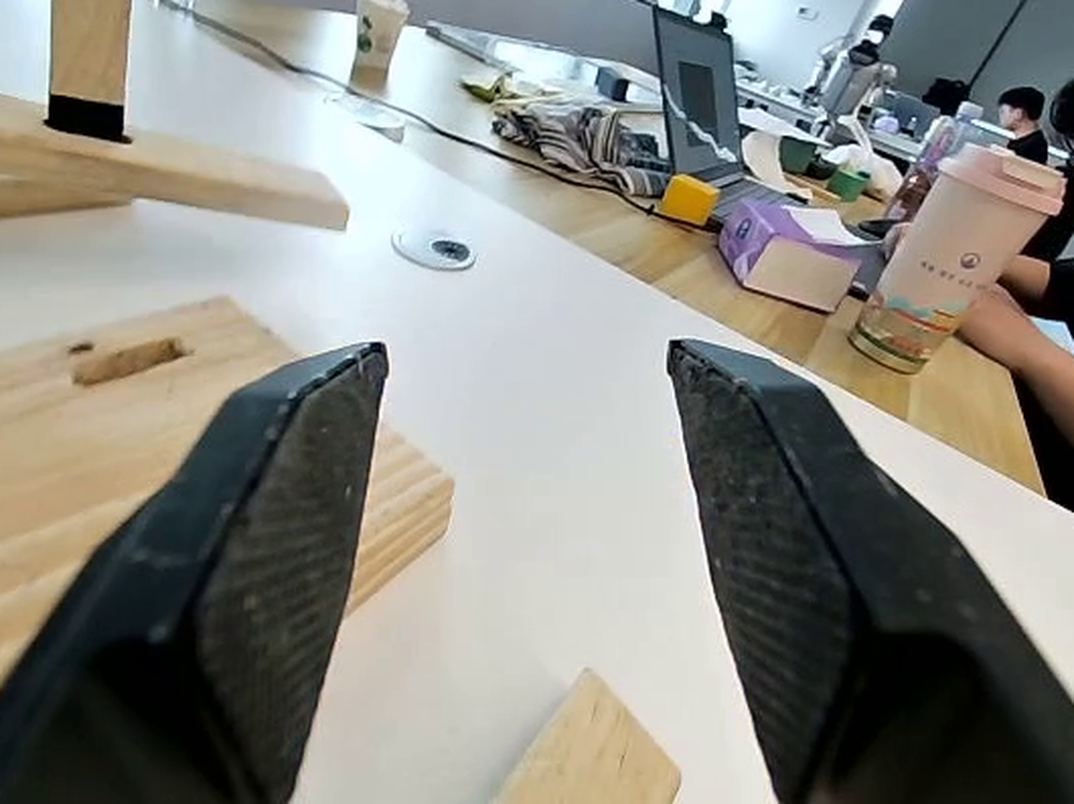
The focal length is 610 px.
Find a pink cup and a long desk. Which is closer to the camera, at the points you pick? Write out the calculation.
Pink cup: pixel (943, 248), depth ≈ 49.6 cm
Long desk: pixel (777, 320), depth ≈ 56.9 cm
Compare the depths: 49.6 < 56.9
Closer: pink cup
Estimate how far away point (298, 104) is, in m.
0.611
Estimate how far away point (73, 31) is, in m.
0.257
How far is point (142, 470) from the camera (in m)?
0.175
